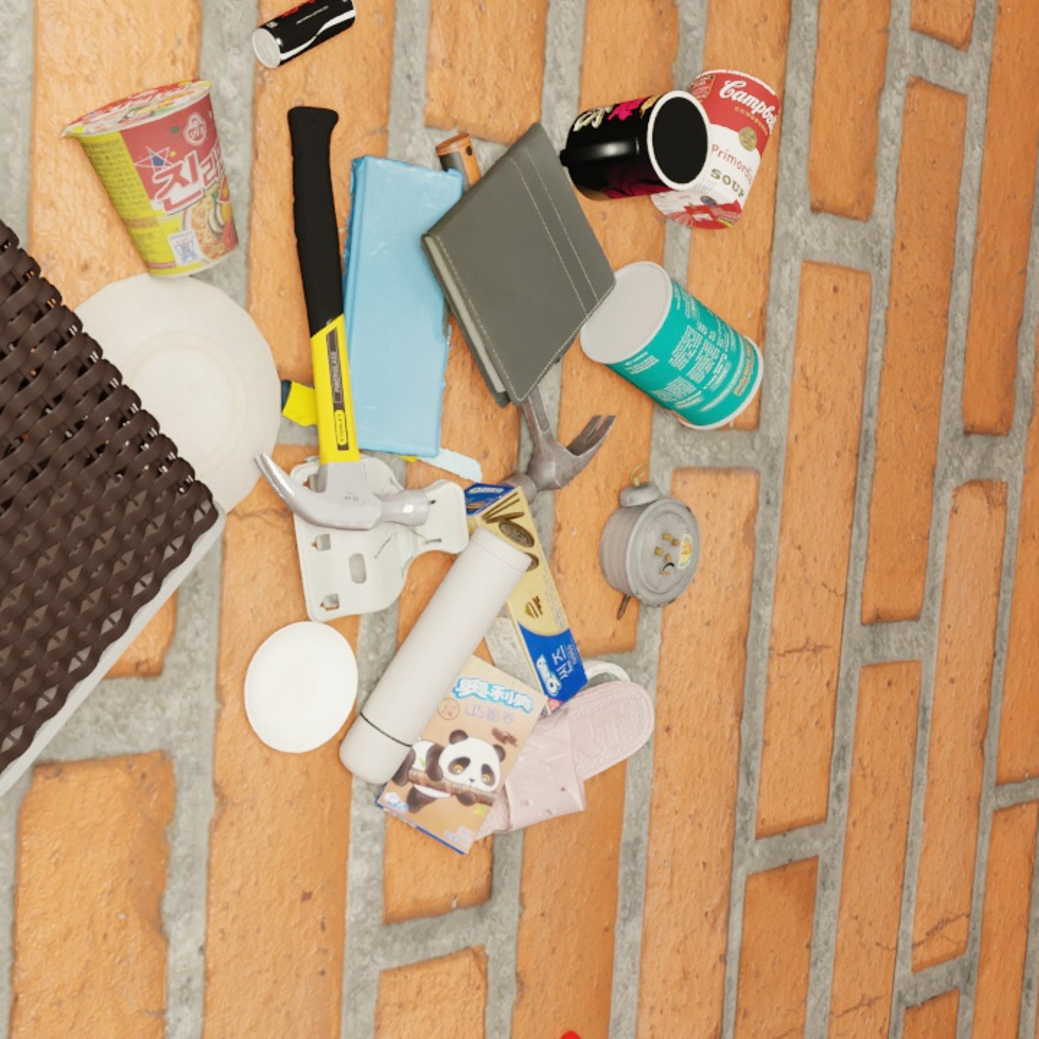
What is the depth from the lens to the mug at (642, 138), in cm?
115.2
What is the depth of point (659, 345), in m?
1.162
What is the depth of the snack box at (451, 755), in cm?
112.2
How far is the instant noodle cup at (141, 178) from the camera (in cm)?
90.7
